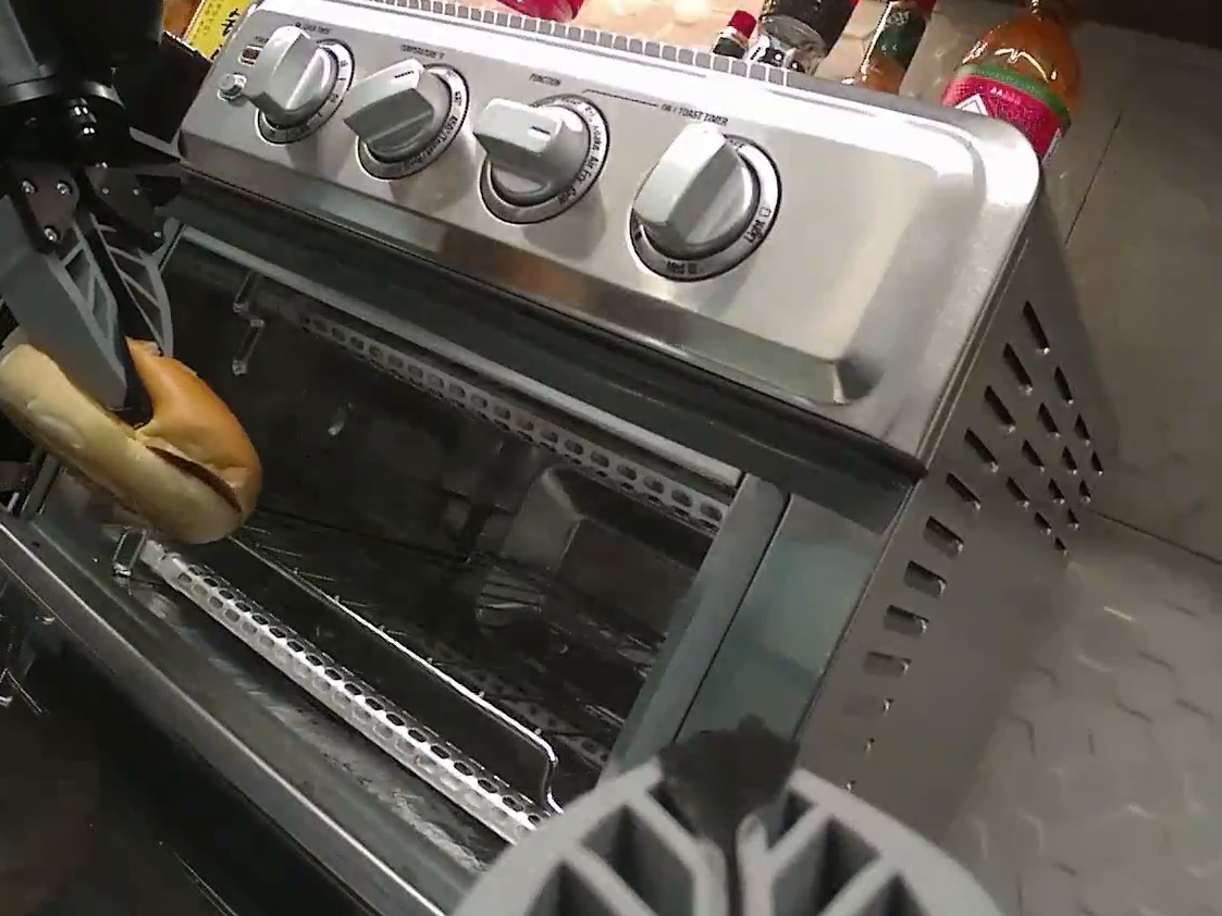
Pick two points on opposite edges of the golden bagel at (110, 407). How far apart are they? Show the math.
Real span ≈ 9.7 cm
Opposite edges: (11, 334), (252, 511)
Span in the image = √((252 - 11)² + (511 - 334)²) = 299 px
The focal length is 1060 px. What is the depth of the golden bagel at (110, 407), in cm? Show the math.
Distance = focal length × real span / span in the image = 1060 × 9.7 / 299 = 34.4 cm
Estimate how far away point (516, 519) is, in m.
0.40
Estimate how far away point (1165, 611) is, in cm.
61.1
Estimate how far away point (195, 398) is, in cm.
35.1
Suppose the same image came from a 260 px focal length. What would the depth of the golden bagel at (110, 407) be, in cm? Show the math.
Distance = focal length × real span / span in the image = 260 × 9.7 / 299 = 8.4 cm
